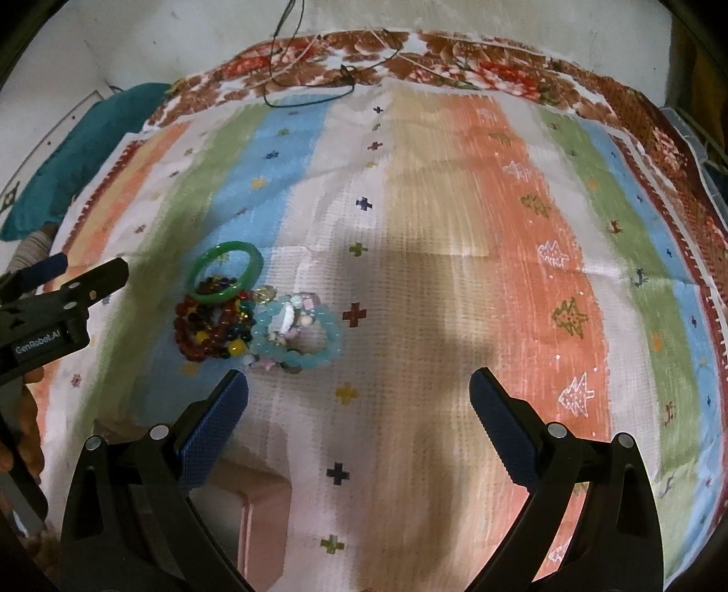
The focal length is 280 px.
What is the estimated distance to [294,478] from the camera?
159 millimetres

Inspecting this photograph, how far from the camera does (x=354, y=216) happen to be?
0.843 feet

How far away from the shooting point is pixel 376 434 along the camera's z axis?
0.169 metres

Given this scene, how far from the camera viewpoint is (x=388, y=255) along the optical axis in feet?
0.768

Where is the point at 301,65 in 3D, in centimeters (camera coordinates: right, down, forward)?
(-15.1, -57.3, 50.4)

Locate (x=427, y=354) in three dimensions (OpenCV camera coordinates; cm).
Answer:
(4.5, 4.0, 19.3)

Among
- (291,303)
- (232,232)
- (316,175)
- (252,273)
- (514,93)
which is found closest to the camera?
(291,303)

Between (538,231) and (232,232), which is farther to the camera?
(232,232)

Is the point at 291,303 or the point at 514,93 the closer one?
the point at 291,303

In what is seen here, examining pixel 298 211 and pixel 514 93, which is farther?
pixel 514 93

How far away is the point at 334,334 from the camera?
0.674 ft

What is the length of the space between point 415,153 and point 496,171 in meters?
0.102

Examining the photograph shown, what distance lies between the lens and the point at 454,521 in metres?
0.134

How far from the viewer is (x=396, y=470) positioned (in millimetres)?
157

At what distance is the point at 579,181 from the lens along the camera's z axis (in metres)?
0.283

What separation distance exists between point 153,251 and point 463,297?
0.350 m

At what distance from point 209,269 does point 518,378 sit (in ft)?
0.956

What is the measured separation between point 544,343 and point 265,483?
0.745 ft

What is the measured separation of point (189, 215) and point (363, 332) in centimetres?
27.1

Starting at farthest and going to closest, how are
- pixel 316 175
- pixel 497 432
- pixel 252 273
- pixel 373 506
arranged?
1. pixel 316 175
2. pixel 252 273
3. pixel 373 506
4. pixel 497 432

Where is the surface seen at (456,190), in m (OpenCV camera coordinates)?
(0.098, -0.114, 0.270)

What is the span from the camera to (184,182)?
0.333m

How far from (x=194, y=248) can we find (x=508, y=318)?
31.7 centimetres
